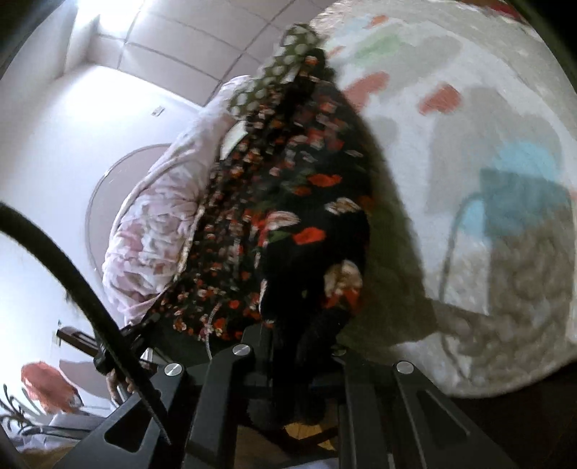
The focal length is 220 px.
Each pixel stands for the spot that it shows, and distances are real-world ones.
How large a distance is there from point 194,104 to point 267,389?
109.25 inches

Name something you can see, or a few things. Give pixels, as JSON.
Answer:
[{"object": "pastel-patched quilt", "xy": [486, 180]}]

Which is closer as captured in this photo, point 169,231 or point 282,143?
point 282,143

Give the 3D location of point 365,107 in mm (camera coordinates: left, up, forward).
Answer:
(-92, 161, 202)

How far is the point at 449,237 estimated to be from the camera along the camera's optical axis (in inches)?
4.14

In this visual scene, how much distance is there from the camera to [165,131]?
5.531 ft

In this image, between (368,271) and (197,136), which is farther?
(197,136)

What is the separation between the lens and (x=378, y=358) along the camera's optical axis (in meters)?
0.117

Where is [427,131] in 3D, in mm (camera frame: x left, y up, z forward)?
(-113, 92, 130)

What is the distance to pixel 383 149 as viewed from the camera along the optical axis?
0.543ft

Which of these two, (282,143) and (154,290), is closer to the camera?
(282,143)

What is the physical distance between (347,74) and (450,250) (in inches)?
12.40

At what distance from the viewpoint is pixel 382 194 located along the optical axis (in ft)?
0.508

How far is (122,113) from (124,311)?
1953mm

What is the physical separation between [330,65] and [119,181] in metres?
1.709

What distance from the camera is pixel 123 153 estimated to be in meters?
1.378

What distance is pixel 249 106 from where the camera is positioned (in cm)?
61.2

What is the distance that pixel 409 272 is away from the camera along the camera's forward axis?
12.1 centimetres
